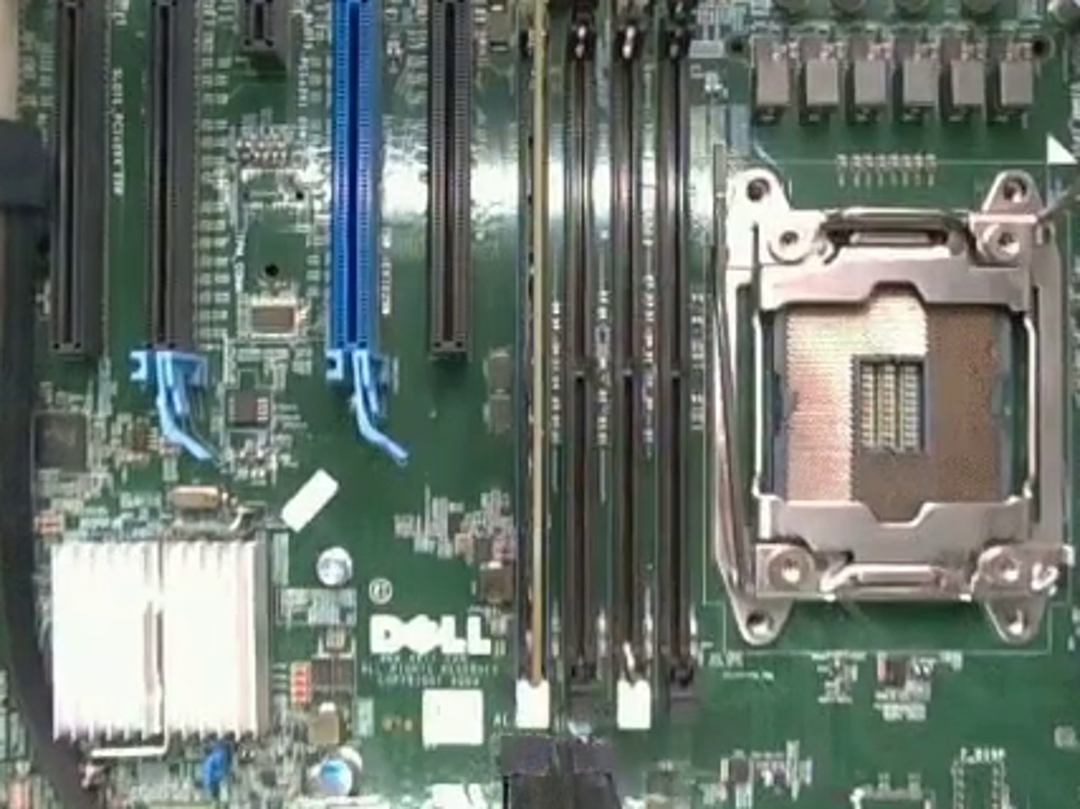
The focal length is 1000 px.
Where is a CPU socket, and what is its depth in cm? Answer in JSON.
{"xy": [891, 388], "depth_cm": 21.5}
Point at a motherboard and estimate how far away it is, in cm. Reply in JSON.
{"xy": [575, 337], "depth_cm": 21.6}
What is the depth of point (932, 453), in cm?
21.4
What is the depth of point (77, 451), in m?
0.220
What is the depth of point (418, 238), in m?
0.219
